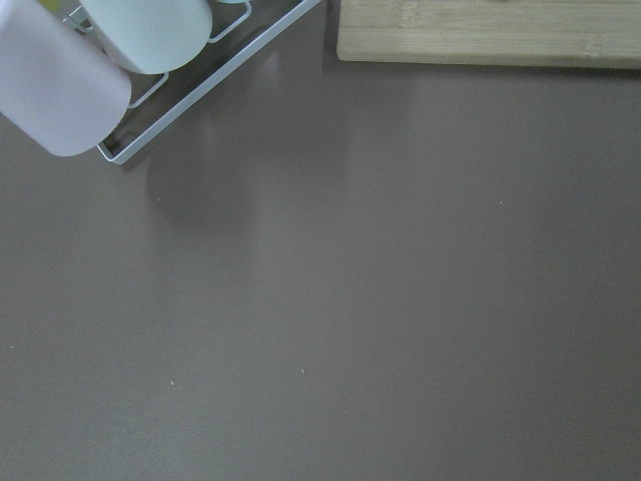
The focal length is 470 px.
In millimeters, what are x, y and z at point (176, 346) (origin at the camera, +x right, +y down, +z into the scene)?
(-120, 85, 387)

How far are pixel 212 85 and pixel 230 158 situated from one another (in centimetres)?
6.4

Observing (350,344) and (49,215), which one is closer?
(350,344)

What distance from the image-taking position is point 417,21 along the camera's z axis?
0.356 meters

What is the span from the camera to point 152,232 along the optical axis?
39.6 centimetres

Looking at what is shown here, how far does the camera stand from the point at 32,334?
0.407m

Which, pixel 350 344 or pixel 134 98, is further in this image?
pixel 134 98

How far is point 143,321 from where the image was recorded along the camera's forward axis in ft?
1.288

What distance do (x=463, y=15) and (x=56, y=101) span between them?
11.40 inches

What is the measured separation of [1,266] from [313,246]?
11.17 inches

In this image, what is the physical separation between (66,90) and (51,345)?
9.14 inches

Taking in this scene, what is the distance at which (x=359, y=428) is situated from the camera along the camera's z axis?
36.2 cm

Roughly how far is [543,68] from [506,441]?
283 mm

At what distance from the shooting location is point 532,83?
0.356 m

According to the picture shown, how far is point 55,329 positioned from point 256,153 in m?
0.232

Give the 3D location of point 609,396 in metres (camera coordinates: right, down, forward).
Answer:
(0.210, 0.111, 0.337)

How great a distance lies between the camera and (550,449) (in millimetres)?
341

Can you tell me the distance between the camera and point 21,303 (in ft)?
1.346

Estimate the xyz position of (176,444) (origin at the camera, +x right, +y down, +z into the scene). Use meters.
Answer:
(-0.118, 0.165, 0.382)

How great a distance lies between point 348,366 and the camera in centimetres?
36.6

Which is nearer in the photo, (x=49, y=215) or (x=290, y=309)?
(x=290, y=309)
